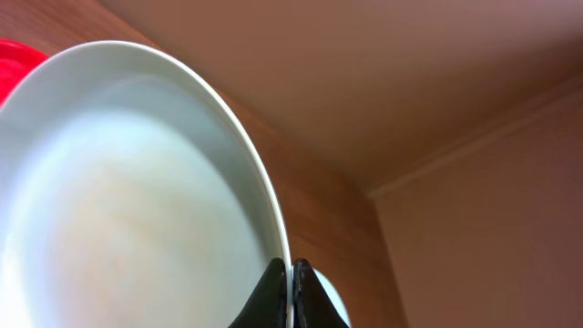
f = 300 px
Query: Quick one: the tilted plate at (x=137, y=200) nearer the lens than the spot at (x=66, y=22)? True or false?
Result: True.
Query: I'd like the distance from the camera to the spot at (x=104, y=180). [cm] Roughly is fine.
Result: 12
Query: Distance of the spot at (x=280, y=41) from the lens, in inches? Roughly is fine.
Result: 20
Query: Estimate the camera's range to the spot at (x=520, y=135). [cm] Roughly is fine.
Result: 65
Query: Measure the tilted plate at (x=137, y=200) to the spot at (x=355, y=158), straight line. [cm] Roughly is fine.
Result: 68
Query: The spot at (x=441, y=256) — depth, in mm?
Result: 666
